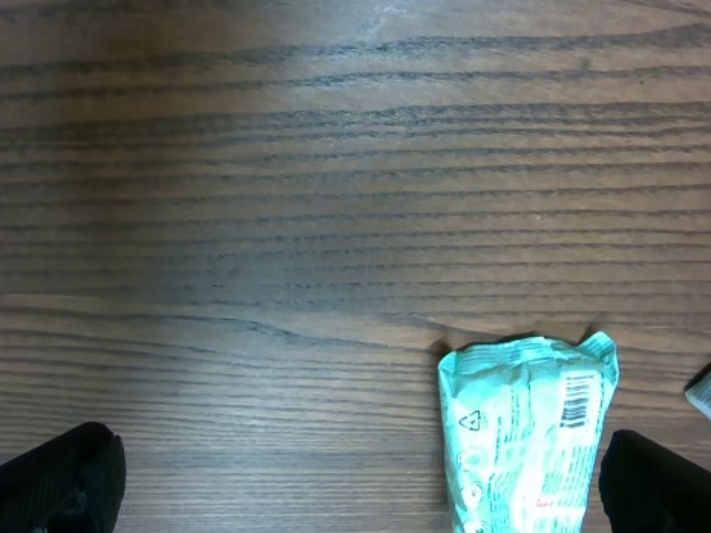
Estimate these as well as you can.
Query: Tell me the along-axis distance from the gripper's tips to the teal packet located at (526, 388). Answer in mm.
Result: 90 mm
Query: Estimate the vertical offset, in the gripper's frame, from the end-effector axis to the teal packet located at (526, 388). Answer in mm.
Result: Down 57 mm
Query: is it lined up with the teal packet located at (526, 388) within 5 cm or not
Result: No
